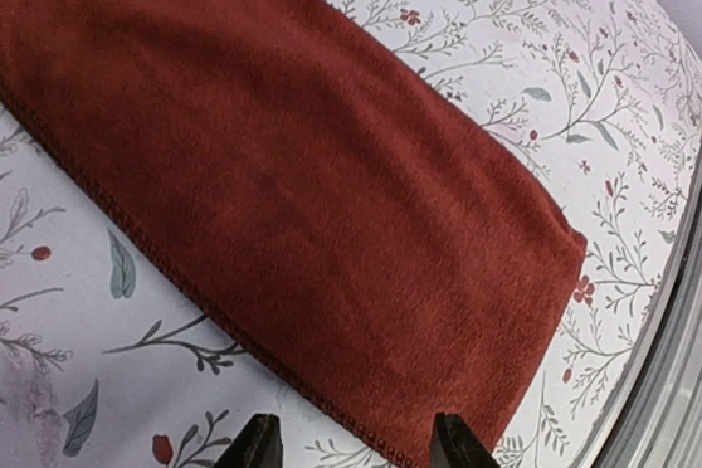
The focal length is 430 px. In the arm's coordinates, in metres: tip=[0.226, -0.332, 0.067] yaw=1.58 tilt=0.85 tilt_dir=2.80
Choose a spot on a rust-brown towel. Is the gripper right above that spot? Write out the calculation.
Rust-brown towel: pixel (344, 222)
Spot straight below the gripper: (298, 407)
Gap right in the picture ≈ 0.015 m
Gap up in the picture ≈ 0.072 m
Picture right, in the arm's axes = (cos(yaw), sin(yaw)) = (cos(1.58), sin(1.58)) = (-0.009, 1.000)
Picture up, in the arm's axes = (-sin(yaw), cos(yaw)) = (-1.000, -0.009)
Move = gap right × picture right + gap up × picture up = 0.015 × (-0.009, 1.000) + 0.072 × (-1.000, -0.009) = (-0.072, 0.014) m
Goal = tip + move = (0.226, -0.332) + (-0.072, 0.014) = (0.154, -0.318) m
Distance to move = √((-0.072)² + 0.014²) = 0.073 m
Lined up (within 0.02 m)? 0.073 ≥ 0.02, so no
